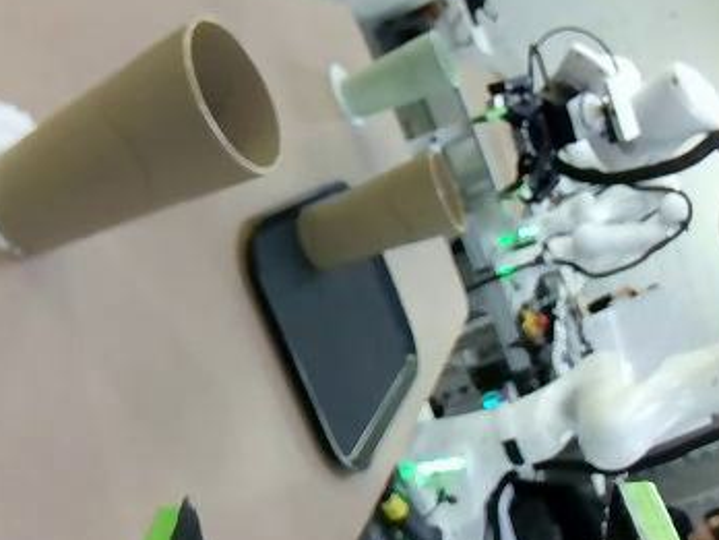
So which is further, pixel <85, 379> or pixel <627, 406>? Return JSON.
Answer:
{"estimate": "pixel <627, 406>"}
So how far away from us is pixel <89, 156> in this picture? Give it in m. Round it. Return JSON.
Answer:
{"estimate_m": 0.36}
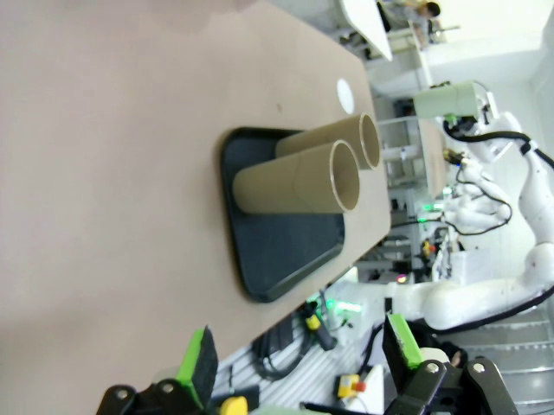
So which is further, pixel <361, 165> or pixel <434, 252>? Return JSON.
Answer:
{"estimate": "pixel <434, 252>"}
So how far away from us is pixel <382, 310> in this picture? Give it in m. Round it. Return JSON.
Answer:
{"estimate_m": 0.87}
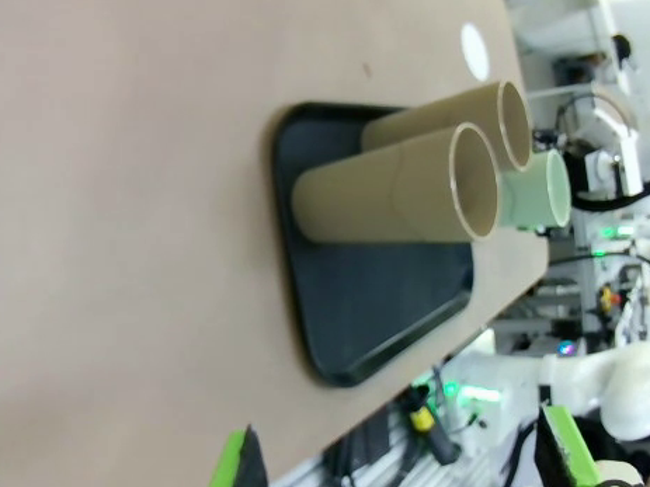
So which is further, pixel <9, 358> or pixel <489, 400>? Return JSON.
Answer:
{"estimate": "pixel <489, 400>"}
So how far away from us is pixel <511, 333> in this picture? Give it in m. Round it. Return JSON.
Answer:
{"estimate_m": 2.73}
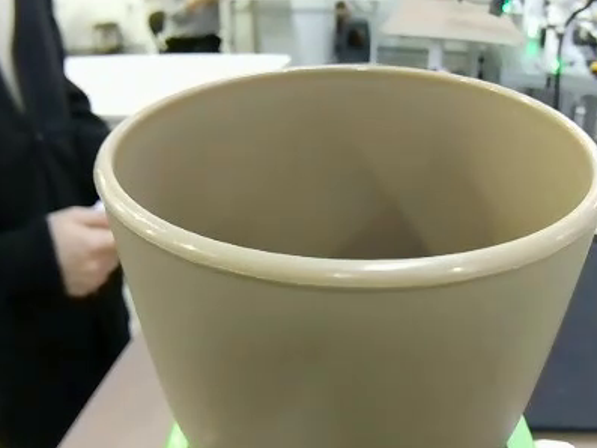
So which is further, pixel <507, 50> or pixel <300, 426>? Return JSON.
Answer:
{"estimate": "pixel <507, 50>"}
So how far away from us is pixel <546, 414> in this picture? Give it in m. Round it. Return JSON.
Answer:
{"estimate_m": 0.42}
